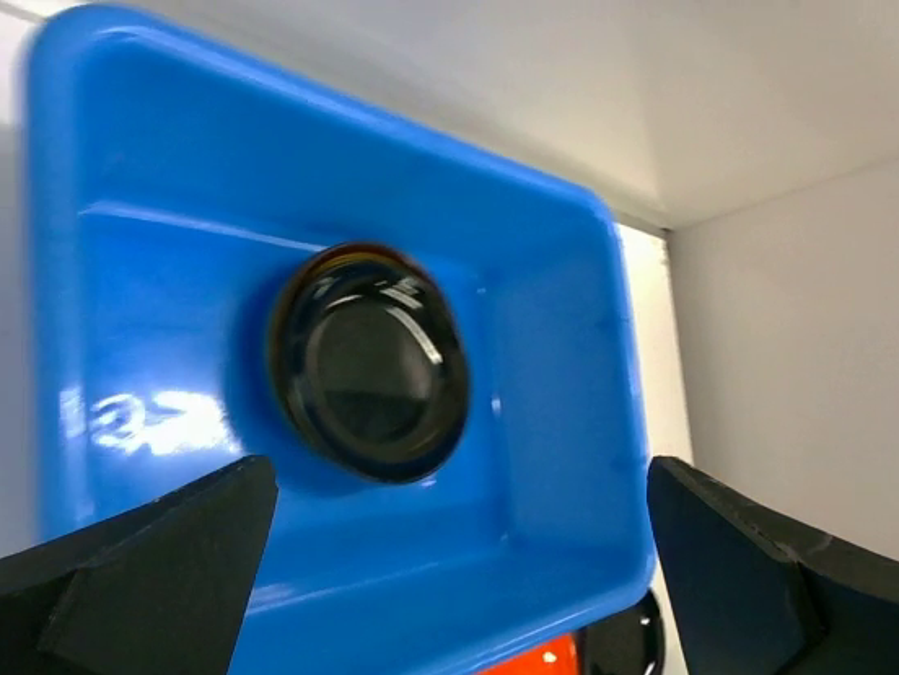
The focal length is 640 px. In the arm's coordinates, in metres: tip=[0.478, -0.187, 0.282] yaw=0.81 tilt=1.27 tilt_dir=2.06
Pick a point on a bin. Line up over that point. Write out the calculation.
Bin: pixel (149, 277)
Going straight down, the gripper lands at: (121, 520)
Error right in the picture ≈ -0.003 m
Error up in the picture ≈ 0.135 m
Picture right, in the arm's axes = (cos(yaw), sin(yaw)) = (cos(0.81), sin(0.81)) = (0.689, 0.724)
Picture up, in the arm's axes = (-sin(yaw), cos(yaw)) = (-0.724, 0.689)
Move = error right × picture right + error up × picture up = -0.003 × (0.689, 0.724) + 0.135 × (-0.724, 0.689) = (-0.100, 0.091) m
New position = tip + move = (0.478, -0.187) + (-0.100, 0.091) = (0.378, -0.096) m
Length of the move = √((-0.100)² + 0.091²) = 0.135 m
Already lined up (within 0.02 m)? 0.135 ≥ 0.02, so no
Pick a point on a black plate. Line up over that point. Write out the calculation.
Black plate: pixel (368, 362)
Going straight down, the gripper lands at: (121, 520)
Error right in the picture ≈ 0.124 m
Error up in the picture ≈ 0.104 m
Picture right, in the arm's axes = (cos(yaw), sin(yaw)) = (cos(0.81), sin(0.81)) = (0.689, 0.724)
Picture up, in the arm's axes = (-sin(yaw), cos(yaw)) = (-0.724, 0.689)
Move = error right × picture right + error up × picture up = 0.124 × (0.689, 0.724) + 0.104 × (-0.724, 0.689) = (0.010, 0.161) m
New position = tip + move = (0.478, -0.187) + (0.010, 0.161) = (0.488, -0.026) m
Length of the move = √(0.010² + 0.161²) = 0.161 m
Already lined up (within 0.02 m)? 0.161 ≥ 0.02, so no
